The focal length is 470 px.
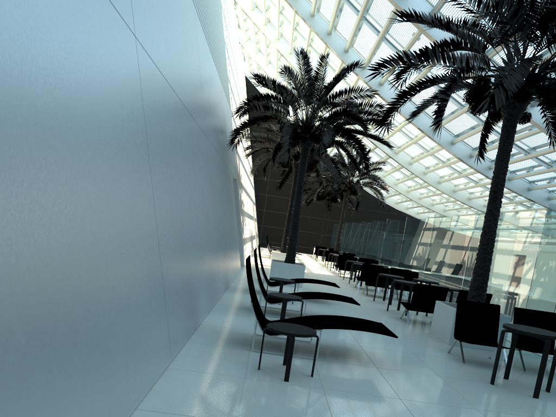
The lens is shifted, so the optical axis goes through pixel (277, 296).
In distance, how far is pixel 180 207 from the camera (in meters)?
6.26

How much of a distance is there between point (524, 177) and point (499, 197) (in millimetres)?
12211

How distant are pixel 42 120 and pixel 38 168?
0.30 meters

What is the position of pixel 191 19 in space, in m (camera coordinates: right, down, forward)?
(-1.60, -5.17, 8.82)

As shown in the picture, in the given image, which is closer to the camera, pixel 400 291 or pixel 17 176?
pixel 17 176

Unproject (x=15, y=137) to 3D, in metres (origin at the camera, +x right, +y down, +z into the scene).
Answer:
(-1.25, -0.76, 2.26)

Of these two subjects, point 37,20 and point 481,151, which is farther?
point 481,151

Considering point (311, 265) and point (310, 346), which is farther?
point (311, 265)

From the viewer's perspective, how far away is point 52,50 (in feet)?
8.99

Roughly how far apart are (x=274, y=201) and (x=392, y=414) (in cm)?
3499

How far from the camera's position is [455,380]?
19.6 feet

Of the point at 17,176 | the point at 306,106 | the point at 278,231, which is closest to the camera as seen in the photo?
the point at 17,176

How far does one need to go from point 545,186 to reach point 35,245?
2047cm

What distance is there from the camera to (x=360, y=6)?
1612cm

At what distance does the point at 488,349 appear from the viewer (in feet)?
27.3

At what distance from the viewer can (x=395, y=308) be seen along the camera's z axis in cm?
1218

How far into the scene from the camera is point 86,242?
9.87 feet

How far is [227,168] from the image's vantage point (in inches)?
557

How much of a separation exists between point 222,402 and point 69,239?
6.61ft

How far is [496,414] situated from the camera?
4893 millimetres

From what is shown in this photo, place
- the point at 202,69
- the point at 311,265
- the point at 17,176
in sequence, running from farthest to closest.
the point at 311,265
the point at 202,69
the point at 17,176

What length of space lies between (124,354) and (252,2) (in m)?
25.2

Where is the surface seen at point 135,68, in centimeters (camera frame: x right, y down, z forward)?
(-137, -219, 454)
